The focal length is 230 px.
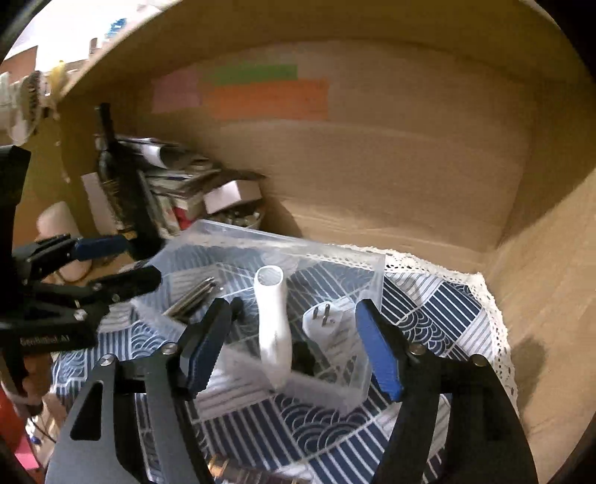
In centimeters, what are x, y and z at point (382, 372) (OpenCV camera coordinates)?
(3.5, 4.9, 7.4)

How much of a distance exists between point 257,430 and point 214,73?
0.501 meters

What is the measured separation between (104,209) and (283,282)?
1.356 feet

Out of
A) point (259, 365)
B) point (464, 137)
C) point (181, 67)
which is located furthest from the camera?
point (181, 67)

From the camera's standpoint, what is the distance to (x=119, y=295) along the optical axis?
0.103 metres

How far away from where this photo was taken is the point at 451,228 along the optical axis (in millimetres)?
306

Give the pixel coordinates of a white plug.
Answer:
(328, 319)

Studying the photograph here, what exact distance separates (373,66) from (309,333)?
350 millimetres

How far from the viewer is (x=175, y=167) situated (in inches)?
13.40

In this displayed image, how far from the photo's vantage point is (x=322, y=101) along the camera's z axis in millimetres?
279

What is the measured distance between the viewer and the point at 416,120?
0.243 meters

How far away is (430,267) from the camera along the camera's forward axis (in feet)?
1.006

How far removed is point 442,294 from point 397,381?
265 millimetres

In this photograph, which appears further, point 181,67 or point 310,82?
point 181,67

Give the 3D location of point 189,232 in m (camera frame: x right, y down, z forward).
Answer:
(-0.144, -0.019, 0.295)

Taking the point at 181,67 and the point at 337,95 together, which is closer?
the point at 337,95

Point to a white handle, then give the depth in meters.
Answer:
(273, 319), 0.233 meters

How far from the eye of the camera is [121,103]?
0.345 m

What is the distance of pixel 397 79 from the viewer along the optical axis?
22.0 centimetres
